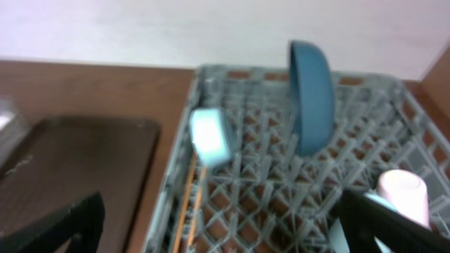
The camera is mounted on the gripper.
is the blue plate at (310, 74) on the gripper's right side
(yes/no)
Yes.
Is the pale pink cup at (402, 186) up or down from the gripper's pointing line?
Down.
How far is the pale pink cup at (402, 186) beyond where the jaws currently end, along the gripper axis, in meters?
0.197 m.
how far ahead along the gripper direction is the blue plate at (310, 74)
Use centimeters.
23.5 cm.
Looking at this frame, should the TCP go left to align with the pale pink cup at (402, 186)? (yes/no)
No.
